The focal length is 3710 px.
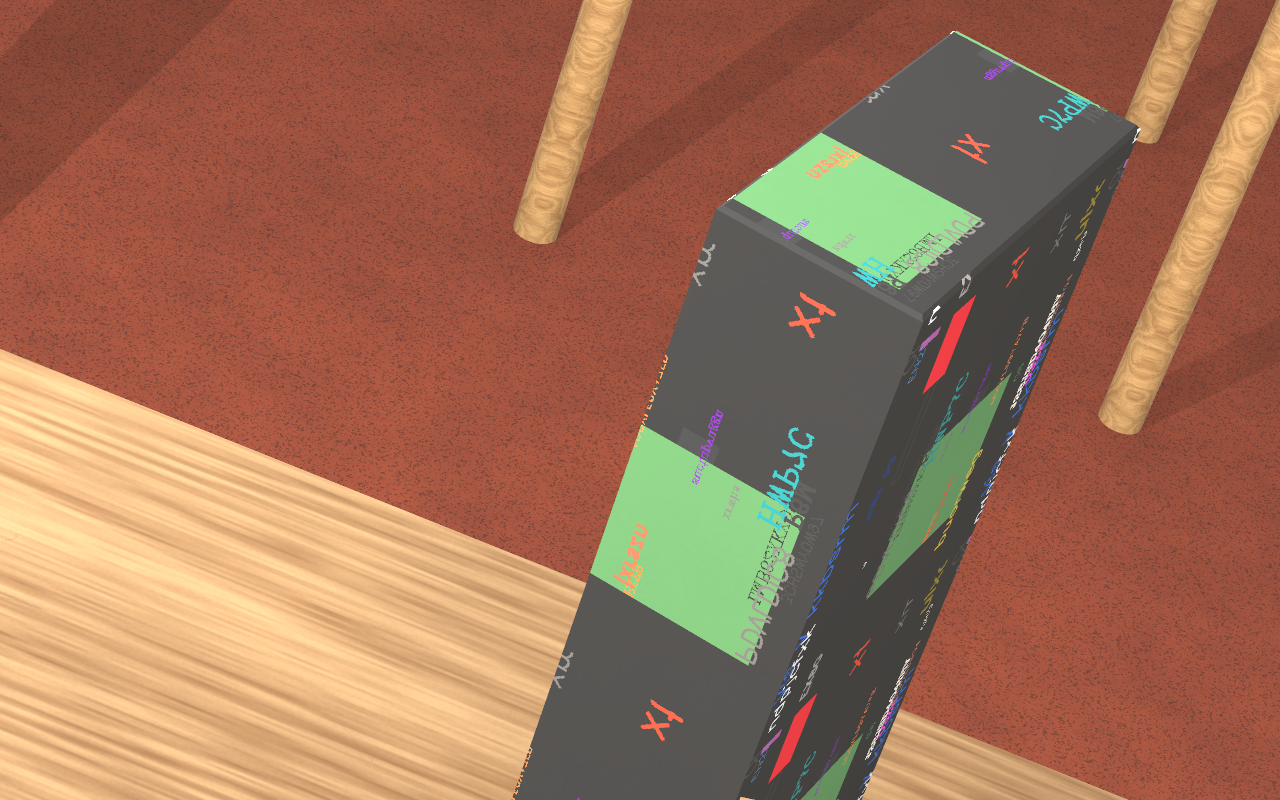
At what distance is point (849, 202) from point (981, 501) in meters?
0.111

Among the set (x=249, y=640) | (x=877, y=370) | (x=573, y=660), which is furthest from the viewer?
(x=249, y=640)

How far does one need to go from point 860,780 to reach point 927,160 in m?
0.159

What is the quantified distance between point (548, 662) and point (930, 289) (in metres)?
0.205

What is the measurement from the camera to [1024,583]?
2.126m

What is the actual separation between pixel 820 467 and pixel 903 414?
16 mm

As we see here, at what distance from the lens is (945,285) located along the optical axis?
0.592 metres

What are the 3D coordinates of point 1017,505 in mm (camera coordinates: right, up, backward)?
(223, -62, -2189)

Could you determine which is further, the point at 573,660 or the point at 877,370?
the point at 573,660

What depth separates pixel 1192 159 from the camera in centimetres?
260.3

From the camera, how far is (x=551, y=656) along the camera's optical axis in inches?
30.40

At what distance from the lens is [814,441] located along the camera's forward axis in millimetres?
601

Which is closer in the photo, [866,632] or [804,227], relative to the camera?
[804,227]

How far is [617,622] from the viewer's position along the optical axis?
636 millimetres

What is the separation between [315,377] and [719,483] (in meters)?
1.495

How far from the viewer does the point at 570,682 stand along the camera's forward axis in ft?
2.120

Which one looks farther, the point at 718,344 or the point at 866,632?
the point at 866,632

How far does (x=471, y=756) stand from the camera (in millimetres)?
739

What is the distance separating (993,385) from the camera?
654mm

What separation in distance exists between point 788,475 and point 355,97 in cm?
177.2

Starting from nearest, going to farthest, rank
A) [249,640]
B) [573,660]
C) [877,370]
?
[877,370], [573,660], [249,640]

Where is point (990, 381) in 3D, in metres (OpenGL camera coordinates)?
(0.061, 0.003, -0.650)

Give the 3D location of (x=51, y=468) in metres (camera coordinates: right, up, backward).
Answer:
(-0.123, -0.014, -0.776)
